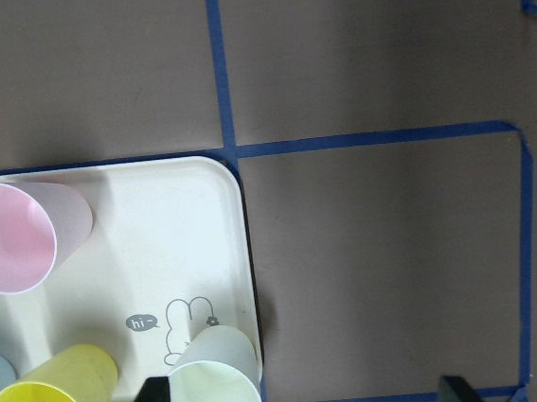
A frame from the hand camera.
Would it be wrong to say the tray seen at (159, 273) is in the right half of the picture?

yes

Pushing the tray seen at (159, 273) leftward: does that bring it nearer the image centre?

no

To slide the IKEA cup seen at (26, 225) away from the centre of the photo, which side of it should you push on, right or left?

right

